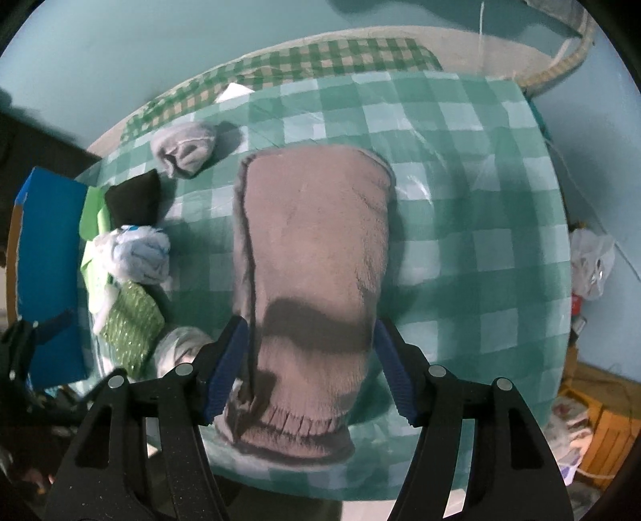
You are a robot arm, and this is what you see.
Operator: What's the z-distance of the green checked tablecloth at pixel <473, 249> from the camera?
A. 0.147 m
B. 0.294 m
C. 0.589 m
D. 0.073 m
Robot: A
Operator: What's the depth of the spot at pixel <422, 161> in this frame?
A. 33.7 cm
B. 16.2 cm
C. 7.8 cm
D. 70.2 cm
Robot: B
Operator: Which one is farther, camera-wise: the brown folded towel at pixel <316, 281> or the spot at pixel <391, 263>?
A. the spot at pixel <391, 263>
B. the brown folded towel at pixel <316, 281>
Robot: A
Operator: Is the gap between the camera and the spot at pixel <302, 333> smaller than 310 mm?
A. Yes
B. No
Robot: A
